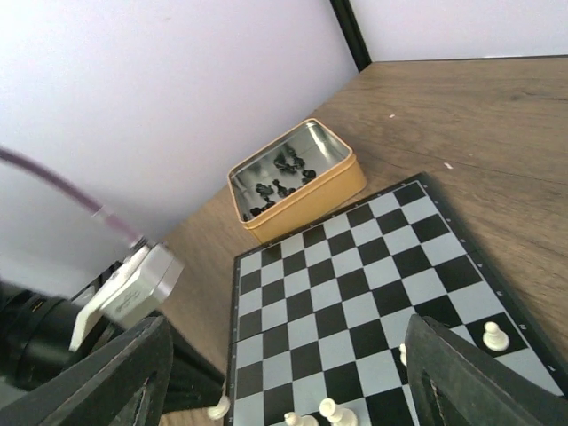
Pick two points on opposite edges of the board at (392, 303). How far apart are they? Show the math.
True size: about 27.9 cm
Endpoints: (231, 335), (505, 282)
Apparent size = sqrt((505 - 231)^2 + (335 - 282)^2) = 279 px
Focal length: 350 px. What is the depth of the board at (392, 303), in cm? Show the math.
Depth = focal length * true size / apparent size = 350 * 27.9 / 279 = 35.0 cm
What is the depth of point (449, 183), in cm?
41.3
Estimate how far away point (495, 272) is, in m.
0.295
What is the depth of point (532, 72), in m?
0.481
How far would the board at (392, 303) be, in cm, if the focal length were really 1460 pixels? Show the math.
Depth = focal length * true size / apparent size = 1460 * 27.9 / 279 = 146.0 cm
